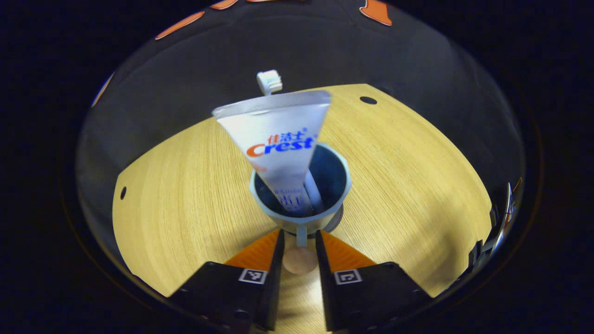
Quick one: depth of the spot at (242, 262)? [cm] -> The depth is 7.6 centimetres.
